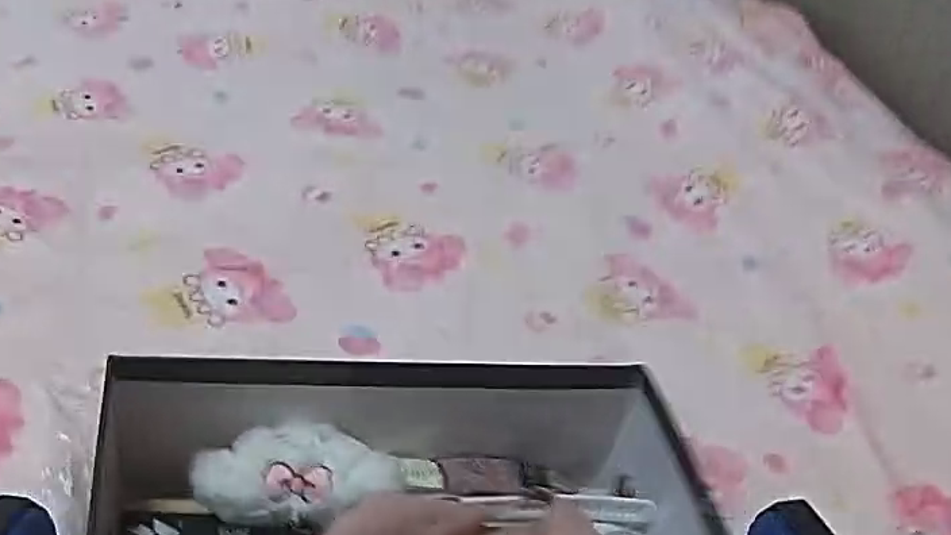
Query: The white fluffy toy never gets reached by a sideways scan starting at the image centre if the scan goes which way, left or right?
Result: Right
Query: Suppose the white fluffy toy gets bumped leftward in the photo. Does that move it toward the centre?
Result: No
